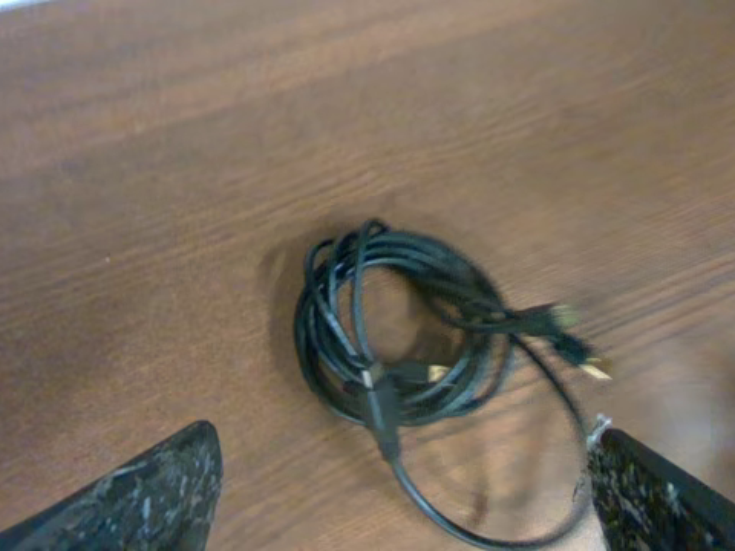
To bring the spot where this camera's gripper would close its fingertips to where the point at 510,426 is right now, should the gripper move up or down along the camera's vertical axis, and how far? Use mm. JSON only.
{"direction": "down", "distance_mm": 55}

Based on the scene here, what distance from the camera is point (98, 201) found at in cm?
34.3

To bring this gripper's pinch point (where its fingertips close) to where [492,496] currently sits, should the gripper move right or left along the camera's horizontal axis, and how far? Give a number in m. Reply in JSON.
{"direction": "right", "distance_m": 0.062}

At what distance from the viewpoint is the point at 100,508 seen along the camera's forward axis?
6.5cm

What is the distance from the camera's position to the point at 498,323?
10.86 inches

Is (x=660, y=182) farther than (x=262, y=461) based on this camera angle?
Yes

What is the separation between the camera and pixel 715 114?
0.367 metres

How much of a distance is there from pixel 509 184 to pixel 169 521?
1.031ft

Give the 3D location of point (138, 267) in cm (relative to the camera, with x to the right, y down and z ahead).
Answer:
(-14.2, -0.5, 32.6)

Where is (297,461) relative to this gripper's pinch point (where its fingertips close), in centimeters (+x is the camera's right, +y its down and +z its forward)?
(-4.7, 7.0, 18.8)

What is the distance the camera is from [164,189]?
346mm

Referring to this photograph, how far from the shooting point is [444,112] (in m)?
0.368

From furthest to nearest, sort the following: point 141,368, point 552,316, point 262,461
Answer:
point 141,368 > point 262,461 > point 552,316

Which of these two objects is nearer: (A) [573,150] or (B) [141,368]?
(B) [141,368]

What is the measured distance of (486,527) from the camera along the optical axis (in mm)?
268

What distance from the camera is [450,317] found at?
30.5 cm

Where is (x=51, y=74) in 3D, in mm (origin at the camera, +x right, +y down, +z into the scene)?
(-227, -145, 380)

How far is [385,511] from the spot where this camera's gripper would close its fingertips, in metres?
0.202

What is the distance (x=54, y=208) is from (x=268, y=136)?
145 mm

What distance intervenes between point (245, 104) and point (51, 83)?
0.139 m

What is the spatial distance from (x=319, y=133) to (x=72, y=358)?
0.211m

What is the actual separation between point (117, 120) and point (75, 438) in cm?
21.4

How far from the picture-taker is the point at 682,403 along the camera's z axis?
0.289 meters

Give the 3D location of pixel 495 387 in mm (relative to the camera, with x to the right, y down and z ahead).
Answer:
(78, 68, 294)

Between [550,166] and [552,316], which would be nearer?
[552,316]

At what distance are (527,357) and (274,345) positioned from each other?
155 mm

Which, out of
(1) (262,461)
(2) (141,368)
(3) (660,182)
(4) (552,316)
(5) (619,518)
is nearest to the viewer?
(5) (619,518)
